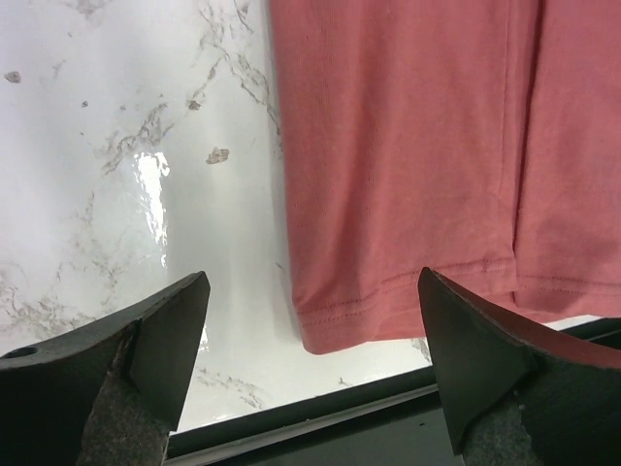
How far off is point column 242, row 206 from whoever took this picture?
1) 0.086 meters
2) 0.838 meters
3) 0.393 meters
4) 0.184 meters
4)
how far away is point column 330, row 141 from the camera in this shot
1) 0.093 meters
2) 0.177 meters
2)
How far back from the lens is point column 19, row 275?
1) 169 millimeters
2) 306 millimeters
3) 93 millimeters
1)
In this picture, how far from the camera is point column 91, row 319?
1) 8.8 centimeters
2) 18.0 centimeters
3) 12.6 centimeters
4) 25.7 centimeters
2)
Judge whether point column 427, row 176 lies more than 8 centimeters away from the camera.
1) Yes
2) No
1)
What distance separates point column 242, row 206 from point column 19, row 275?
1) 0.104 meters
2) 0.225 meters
1)
